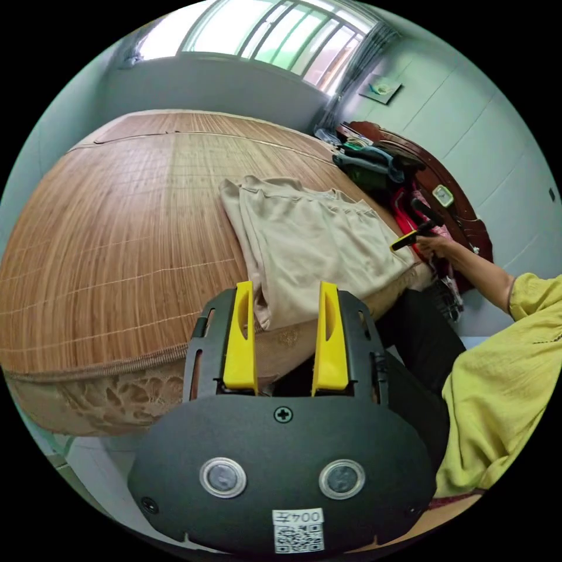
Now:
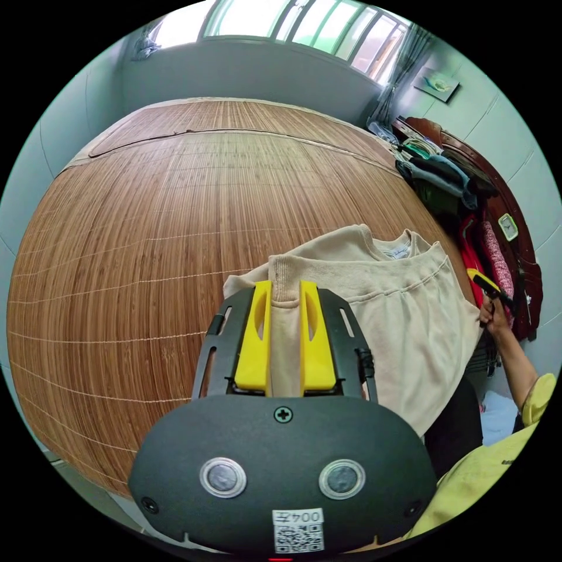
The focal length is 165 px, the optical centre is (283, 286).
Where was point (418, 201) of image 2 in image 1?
[349, 180]
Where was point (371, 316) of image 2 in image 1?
[299, 207]
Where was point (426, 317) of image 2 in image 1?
[346, 223]
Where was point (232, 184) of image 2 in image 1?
[214, 159]
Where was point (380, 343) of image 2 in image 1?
[306, 217]
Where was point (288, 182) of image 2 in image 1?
[247, 160]
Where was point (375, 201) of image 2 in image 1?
[307, 174]
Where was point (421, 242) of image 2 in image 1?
[344, 195]
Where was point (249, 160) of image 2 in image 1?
[223, 149]
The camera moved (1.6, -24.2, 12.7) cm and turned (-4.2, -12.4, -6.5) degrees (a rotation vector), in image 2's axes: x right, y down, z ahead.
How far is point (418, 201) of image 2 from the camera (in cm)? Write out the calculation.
Match in image 1: (349, 180)
Lens distortion: too large to triangulate
Depth by eye: about 55.2 cm
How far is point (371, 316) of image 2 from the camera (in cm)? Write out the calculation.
Match in image 1: (299, 207)
Lens distortion: too large to triangulate
Depth by eye: about 20.4 cm
